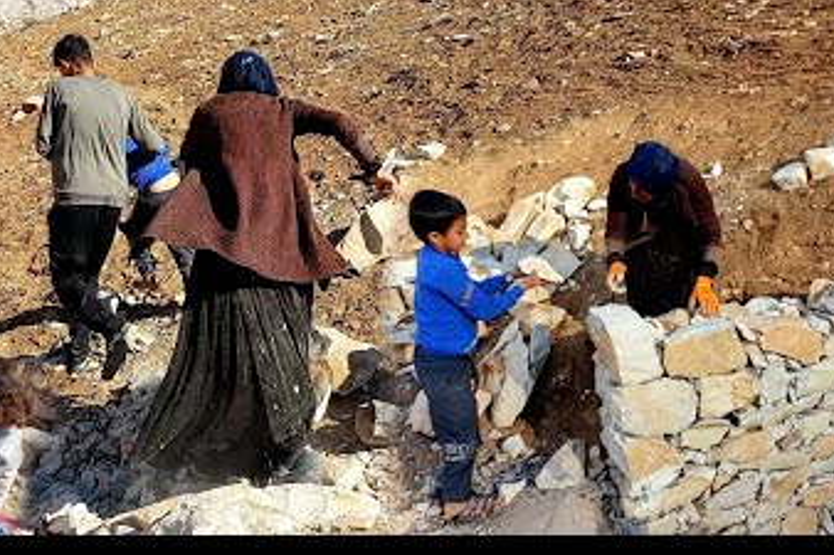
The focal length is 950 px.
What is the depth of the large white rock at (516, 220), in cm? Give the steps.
Opposite edges: (538, 192), (500, 242)
Physical span ≈ 33.7 cm
Span in pixels = √((538 − 500)² + (242 − 192)²) = 63 px
Distance from the camera = focal length × physical span ÷ span in pixels = 950 × 33.7 ÷ 63 = 508.2 cm
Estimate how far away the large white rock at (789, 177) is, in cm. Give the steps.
Opposite edges: (770, 177), (808, 177)
Physical span ≈ 17.5 cm
Span in pixels = 808 − 770 = 38 px
Distance from the camera = focal length × physical span ÷ span in pixels = 950 × 17.5 ÷ 38 = 437.5 cm
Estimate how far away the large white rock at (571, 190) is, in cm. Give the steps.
Opposite edges: (547, 192), (596, 190)
Physical span ≈ 26.5 cm
Span in pixels = √((596 − 547)² + (192 − 190)²) = 49 px
Distance from the camera = focal length × physical span ÷ span in pixels = 950 × 26.5 ÷ 49 = 513.8 cm
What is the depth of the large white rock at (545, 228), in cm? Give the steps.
Opposite edges: (558, 213), (534, 240)
Physical span ≈ 18.9 cm
Span in pixels = √((558 − 534)² + (240 − 213)²) = 36 px
Distance from the camera = focal length × physical span ÷ span in pixels = 950 × 18.9 ÷ 36 = 498.8 cm
